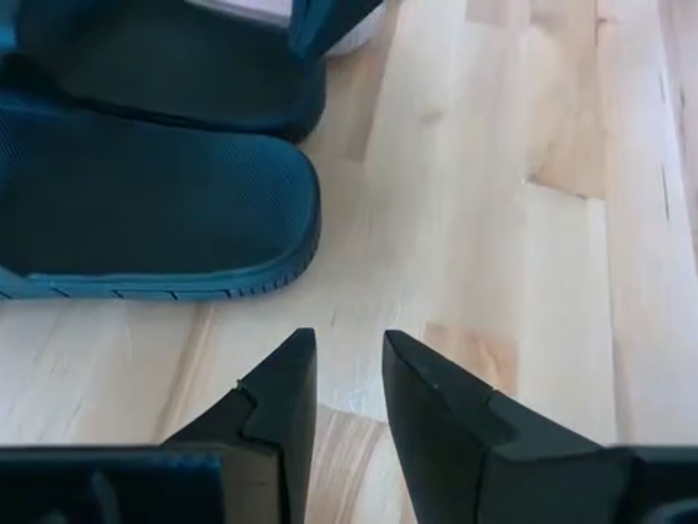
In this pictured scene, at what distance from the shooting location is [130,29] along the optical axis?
23.3 cm

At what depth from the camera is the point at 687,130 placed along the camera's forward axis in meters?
0.299

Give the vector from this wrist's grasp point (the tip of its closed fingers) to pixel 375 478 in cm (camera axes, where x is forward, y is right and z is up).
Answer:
(7.5, 1.0, -6.5)

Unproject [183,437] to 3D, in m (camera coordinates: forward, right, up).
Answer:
(0.059, -0.021, -0.023)

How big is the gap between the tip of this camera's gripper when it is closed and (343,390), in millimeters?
94

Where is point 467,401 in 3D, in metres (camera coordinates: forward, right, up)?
(0.072, 0.017, -0.021)

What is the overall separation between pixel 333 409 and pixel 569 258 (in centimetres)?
14.1

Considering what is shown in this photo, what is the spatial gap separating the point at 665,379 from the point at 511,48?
0.693 feet

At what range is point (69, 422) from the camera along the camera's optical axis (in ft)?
0.573

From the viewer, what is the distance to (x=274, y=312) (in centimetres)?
20.8

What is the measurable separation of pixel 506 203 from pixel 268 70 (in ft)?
0.461

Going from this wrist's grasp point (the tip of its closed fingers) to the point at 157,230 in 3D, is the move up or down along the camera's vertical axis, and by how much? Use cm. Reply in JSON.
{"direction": "up", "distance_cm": 3.3}

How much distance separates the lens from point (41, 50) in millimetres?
207

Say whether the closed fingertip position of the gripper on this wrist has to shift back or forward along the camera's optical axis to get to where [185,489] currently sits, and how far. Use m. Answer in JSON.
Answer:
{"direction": "back", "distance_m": 0.075}

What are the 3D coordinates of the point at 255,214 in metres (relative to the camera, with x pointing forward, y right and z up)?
(0.196, -0.040, 0.020)

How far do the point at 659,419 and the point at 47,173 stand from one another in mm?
283

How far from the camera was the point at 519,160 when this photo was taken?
0.881 ft

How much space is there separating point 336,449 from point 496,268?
0.377 feet

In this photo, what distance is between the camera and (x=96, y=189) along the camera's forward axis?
0.190m

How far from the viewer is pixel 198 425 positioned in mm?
62

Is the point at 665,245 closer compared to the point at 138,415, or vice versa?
the point at 138,415

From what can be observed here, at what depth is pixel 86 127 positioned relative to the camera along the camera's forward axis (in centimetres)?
20.2

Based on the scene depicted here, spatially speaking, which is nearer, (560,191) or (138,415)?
(138,415)

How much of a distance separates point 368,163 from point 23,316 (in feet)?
0.585

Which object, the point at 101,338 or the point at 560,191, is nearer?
the point at 101,338
